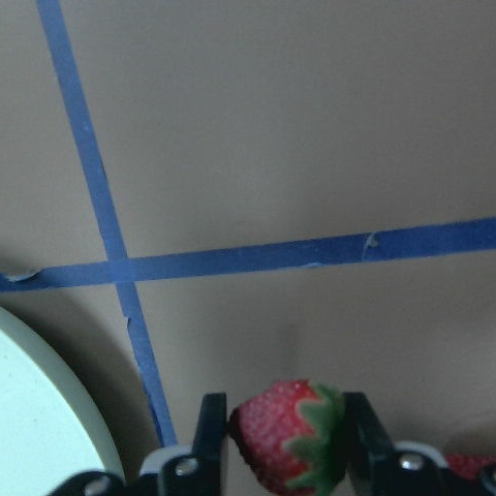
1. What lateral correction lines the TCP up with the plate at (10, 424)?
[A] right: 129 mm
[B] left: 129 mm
[B] left: 129 mm
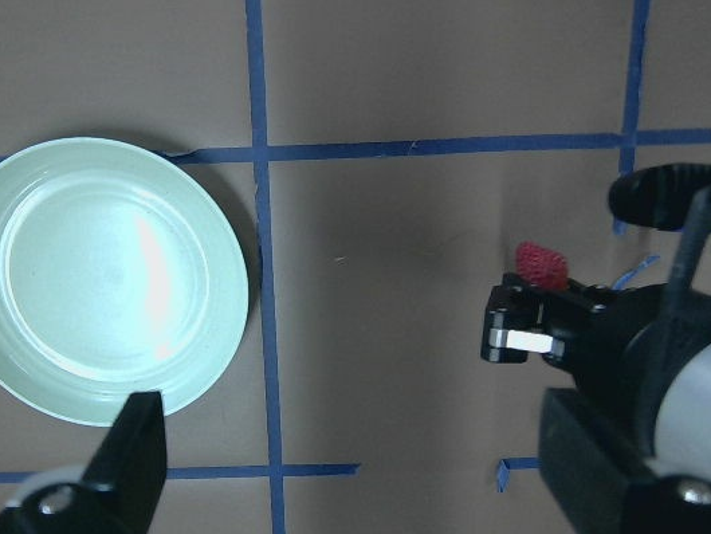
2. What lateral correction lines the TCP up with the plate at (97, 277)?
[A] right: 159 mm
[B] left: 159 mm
[B] left: 159 mm
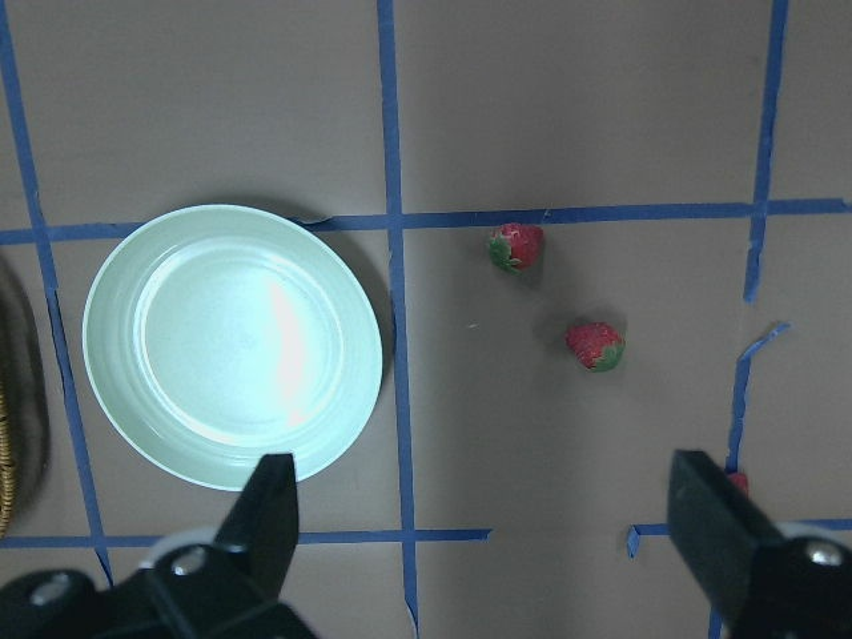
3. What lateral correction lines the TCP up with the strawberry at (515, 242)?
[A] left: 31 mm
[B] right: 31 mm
[B] right: 31 mm
